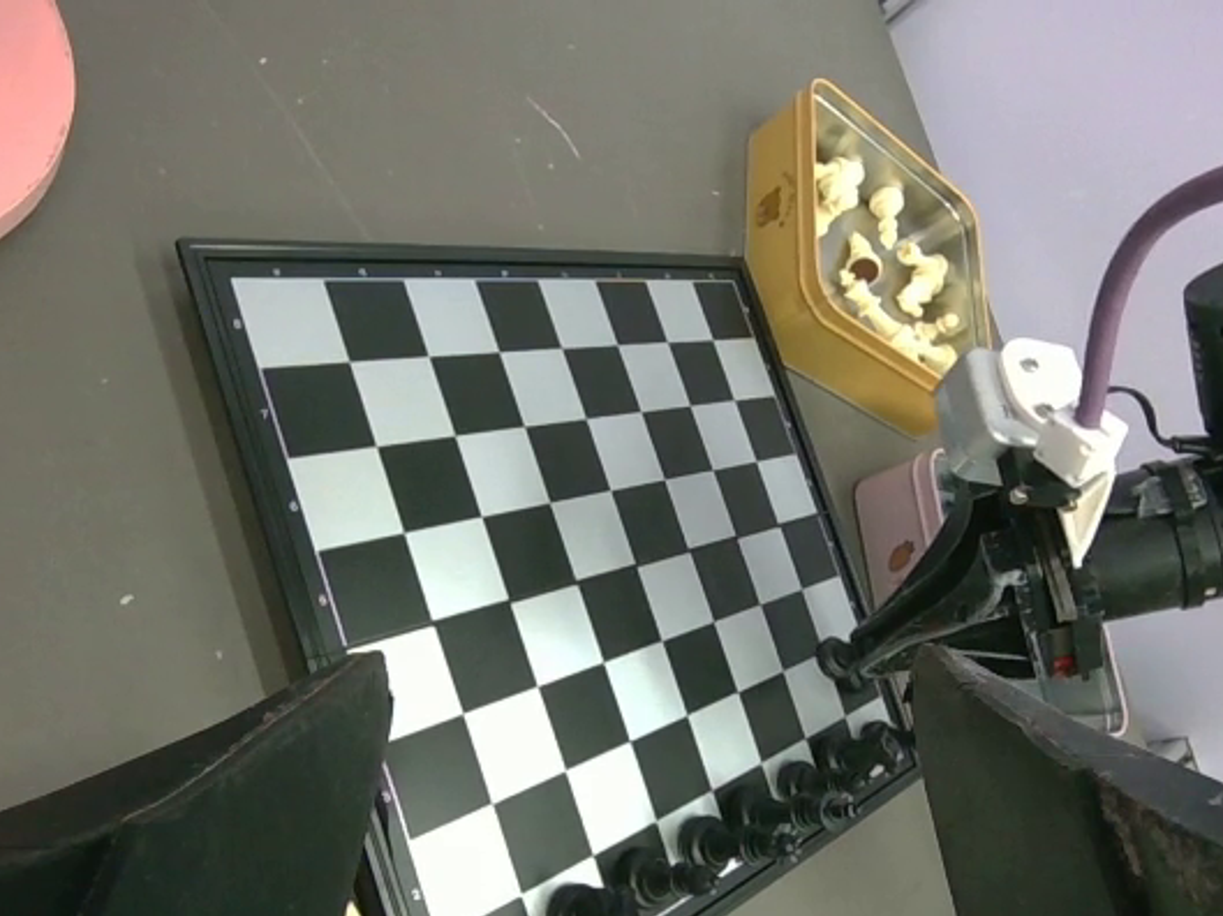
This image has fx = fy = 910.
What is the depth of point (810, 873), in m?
0.460
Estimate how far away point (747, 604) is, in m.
0.453
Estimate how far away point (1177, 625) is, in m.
0.772
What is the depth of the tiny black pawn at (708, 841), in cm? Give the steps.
True span ~ 2.5 cm
Edge pixels: (680, 830), (735, 853)
Span in pixels = sqrt((735 - 680)**2 + (853 - 830)**2) = 60 px
Distance = focal length * true span / span in pixels = 910 * 2.5 / 60 = 37.9 cm
